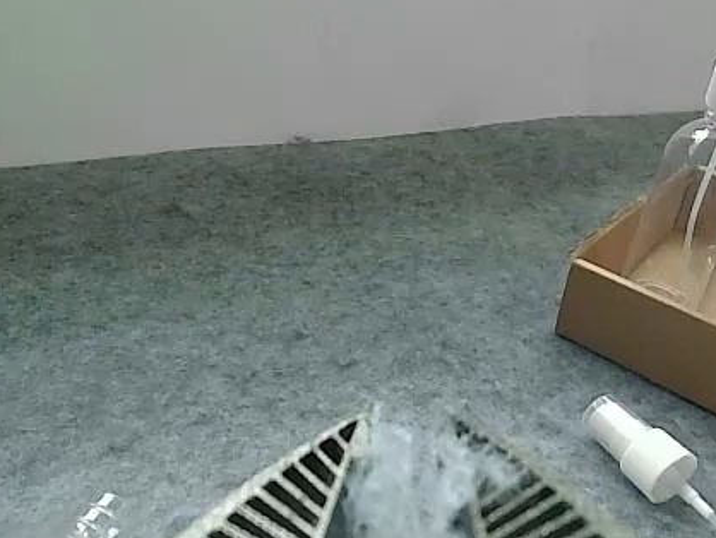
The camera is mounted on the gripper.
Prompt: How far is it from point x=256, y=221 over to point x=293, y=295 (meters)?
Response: 0.07 m

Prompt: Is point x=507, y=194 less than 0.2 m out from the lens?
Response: Nope

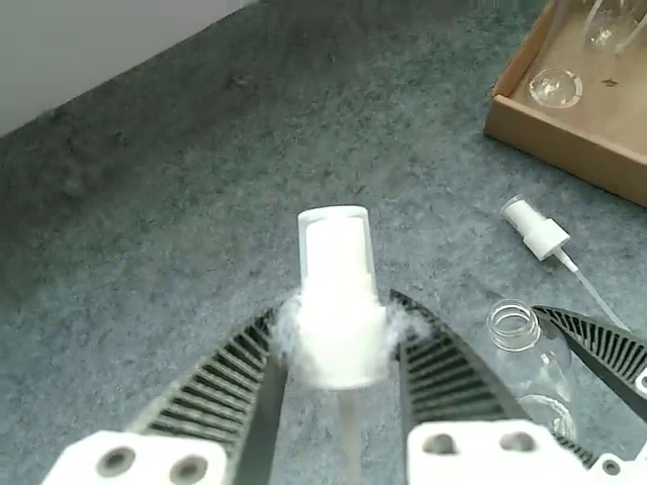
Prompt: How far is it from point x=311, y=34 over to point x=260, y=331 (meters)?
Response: 0.34 m

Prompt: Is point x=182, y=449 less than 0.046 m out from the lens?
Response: Nope

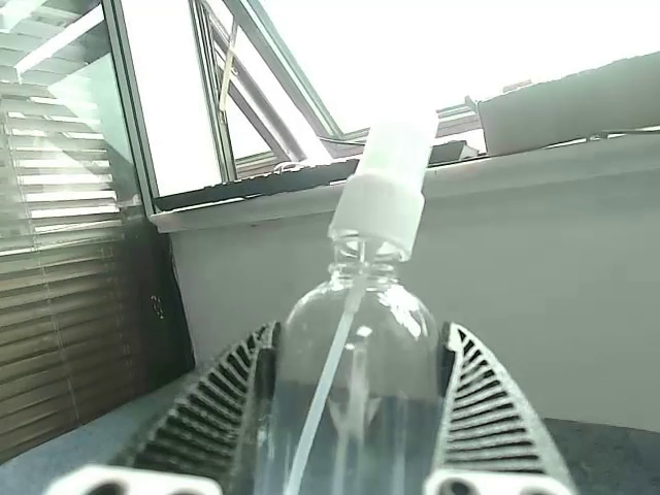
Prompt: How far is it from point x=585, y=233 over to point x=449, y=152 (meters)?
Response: 0.14 m

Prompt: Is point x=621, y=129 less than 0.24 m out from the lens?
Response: Nope

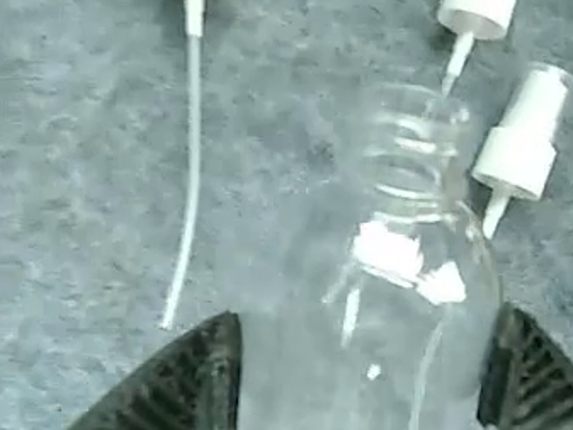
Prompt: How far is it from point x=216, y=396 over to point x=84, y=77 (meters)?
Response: 0.16 m

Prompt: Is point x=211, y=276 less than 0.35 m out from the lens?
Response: Yep

